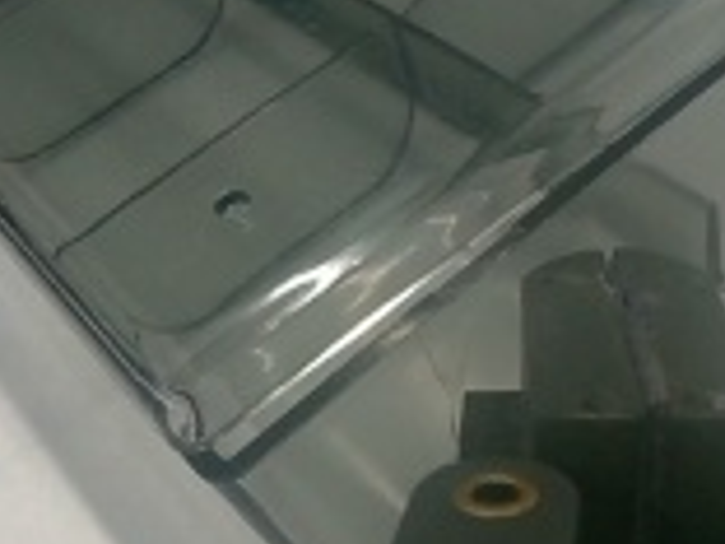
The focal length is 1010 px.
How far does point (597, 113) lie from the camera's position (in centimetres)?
9.1

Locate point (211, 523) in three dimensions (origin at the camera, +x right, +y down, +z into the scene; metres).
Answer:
(-0.019, 0.033, 0.136)

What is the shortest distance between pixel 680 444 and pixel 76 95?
0.486ft

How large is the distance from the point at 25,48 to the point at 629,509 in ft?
0.54

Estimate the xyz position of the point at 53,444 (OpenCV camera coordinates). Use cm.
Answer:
(-4.4, 2.5, 15.3)

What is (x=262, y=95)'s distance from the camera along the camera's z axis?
18.3 cm

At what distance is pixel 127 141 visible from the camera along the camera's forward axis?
183 millimetres

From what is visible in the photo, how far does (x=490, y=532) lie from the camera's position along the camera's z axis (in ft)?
0.22

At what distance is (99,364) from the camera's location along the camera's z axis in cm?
15.9

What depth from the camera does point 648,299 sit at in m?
0.09

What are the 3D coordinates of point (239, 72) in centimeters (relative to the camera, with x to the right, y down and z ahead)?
(-2.1, -3.5, 18.8)

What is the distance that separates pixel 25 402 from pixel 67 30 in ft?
0.26

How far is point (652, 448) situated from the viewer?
2.83 inches

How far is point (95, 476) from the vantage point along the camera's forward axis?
147 millimetres

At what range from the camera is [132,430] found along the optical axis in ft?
0.49

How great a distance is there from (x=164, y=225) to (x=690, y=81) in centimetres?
9.6
